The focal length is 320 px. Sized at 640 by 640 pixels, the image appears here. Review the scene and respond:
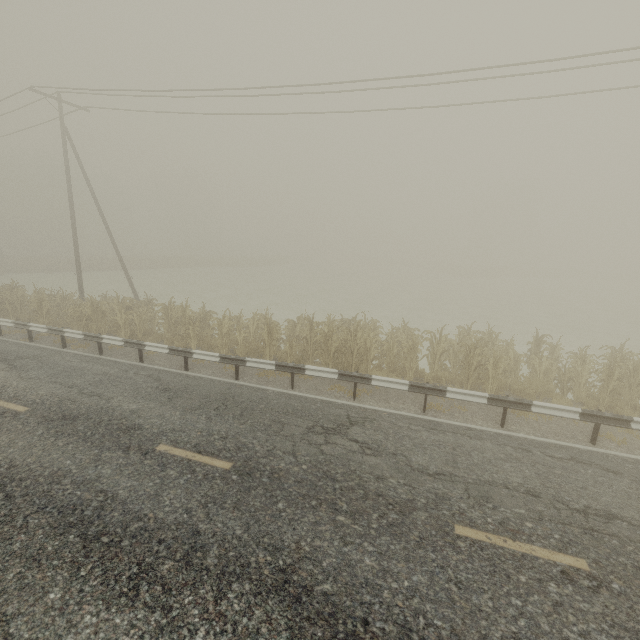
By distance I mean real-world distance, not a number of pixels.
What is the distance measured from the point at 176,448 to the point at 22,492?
8.02 feet

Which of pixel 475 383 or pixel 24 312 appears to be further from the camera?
pixel 24 312

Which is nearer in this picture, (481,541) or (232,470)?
(481,541)

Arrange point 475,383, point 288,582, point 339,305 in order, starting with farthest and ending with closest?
1. point 339,305
2. point 475,383
3. point 288,582

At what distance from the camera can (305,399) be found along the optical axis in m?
9.28

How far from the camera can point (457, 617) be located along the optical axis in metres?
3.88

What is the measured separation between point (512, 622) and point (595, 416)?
5801 millimetres

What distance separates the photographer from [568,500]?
5.77 metres

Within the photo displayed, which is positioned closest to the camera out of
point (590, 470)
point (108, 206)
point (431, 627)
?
point (431, 627)

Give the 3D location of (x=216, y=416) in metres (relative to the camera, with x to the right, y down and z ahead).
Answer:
(-2.60, 2.43, 8.05)

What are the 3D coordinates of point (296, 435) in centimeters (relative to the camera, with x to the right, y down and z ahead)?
(-54, 267, 739)

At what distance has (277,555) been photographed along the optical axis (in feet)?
14.9

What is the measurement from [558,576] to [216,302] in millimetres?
26175

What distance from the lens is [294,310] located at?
2530cm

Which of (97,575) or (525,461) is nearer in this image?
(97,575)

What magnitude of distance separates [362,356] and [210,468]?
20.9 feet
